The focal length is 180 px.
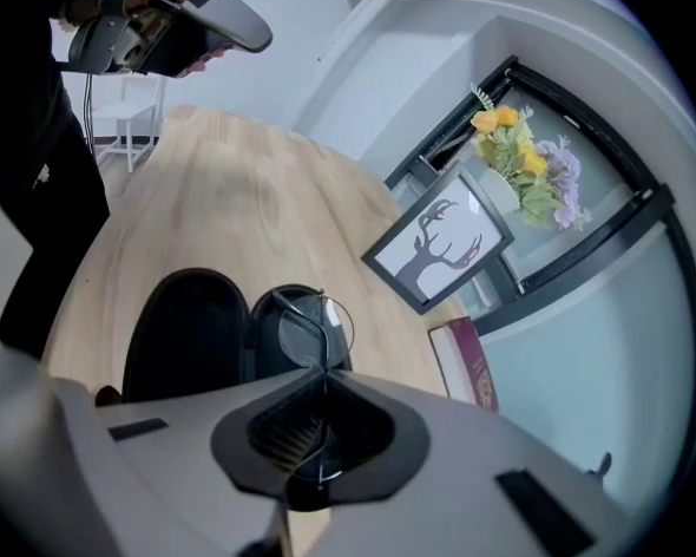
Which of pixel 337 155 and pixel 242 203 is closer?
pixel 242 203

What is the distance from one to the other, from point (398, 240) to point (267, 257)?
186 millimetres

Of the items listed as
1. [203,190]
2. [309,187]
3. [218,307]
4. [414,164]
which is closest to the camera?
[218,307]

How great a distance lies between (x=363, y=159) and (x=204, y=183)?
2.775 ft

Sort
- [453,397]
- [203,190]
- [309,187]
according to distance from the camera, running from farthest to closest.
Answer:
[309,187], [453,397], [203,190]

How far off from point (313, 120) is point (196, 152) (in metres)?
1.36

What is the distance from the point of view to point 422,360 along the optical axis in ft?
0.82

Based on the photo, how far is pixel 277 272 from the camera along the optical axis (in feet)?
0.59

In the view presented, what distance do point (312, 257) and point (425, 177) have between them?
0.96 meters

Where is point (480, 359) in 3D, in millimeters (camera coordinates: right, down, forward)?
(260, 153, 286)

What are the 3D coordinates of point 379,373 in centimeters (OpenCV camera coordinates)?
(3.7, 10.9, 19.0)

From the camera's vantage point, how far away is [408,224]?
251 millimetres

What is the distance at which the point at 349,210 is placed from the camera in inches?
14.26

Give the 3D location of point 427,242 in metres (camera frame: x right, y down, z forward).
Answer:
(0.121, -0.055, 0.258)

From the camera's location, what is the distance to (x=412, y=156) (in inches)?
33.99

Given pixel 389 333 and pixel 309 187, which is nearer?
pixel 389 333

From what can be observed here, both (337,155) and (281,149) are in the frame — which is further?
(337,155)

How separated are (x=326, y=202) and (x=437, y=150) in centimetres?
90.9

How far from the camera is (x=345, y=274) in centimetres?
24.3

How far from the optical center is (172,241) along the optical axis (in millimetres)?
121

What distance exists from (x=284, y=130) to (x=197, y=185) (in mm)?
449

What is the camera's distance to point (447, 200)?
0.745 ft

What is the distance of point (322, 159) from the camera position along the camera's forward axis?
17.96 inches
